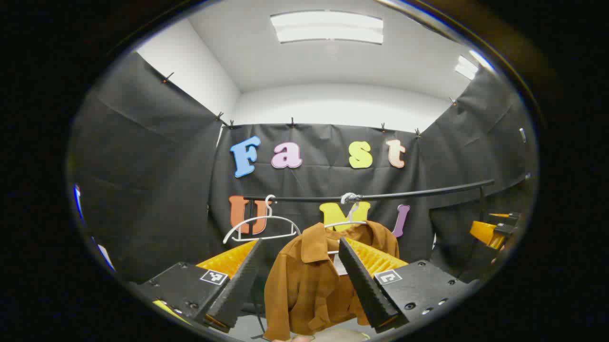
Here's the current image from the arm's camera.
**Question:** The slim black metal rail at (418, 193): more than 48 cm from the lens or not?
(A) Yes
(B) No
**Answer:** B

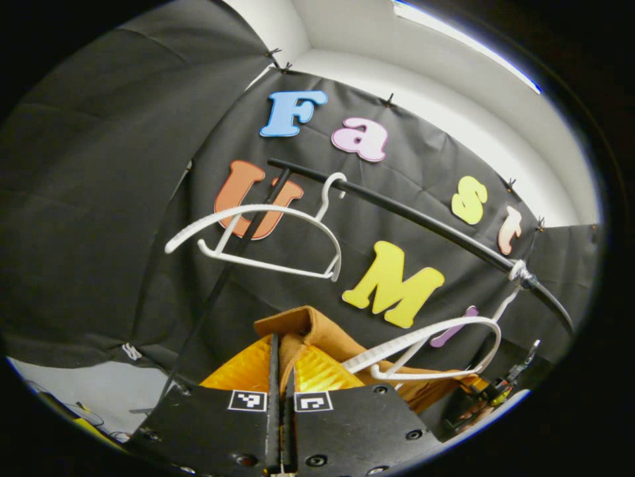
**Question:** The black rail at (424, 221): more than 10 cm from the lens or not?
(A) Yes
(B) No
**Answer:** A

